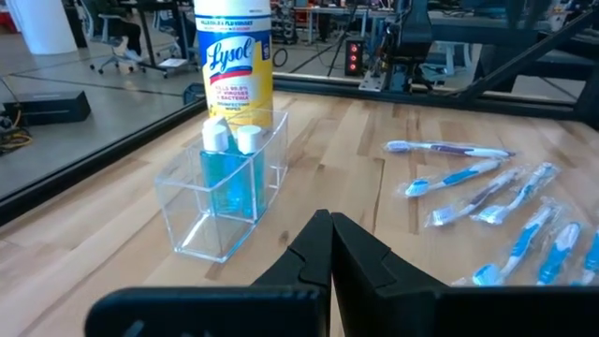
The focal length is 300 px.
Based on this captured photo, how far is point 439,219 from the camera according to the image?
30.3cm

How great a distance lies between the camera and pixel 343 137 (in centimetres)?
50.5

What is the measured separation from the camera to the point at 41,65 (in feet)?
13.95

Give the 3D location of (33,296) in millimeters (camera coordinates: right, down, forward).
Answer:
(-210, 97, 234)

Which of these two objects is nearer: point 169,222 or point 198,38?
point 169,222

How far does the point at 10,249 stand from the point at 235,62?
1.046 feet

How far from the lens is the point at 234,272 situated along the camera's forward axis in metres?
0.26

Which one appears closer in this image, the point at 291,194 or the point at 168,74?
the point at 291,194

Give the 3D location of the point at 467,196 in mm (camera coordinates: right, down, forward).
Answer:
(196, 29, 357)

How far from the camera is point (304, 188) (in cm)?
37.1

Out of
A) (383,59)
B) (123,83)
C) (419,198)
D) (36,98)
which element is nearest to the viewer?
(419,198)

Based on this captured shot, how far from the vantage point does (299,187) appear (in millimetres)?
373

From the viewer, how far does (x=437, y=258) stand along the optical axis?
271mm

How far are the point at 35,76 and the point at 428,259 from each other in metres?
5.23

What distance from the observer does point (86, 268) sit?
25.9 cm

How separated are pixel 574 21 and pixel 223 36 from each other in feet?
1.99

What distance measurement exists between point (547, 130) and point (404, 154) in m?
0.31

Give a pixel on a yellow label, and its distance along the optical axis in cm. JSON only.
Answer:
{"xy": [232, 61], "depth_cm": 42.0}
